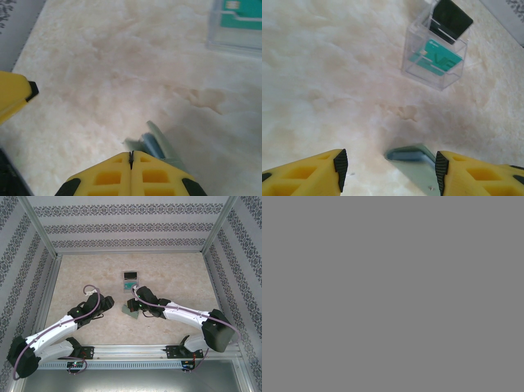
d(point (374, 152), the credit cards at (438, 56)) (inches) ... 7.5
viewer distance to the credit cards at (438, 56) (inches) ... 11.1
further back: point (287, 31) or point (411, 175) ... point (411, 175)
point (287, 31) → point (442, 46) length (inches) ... 8.7
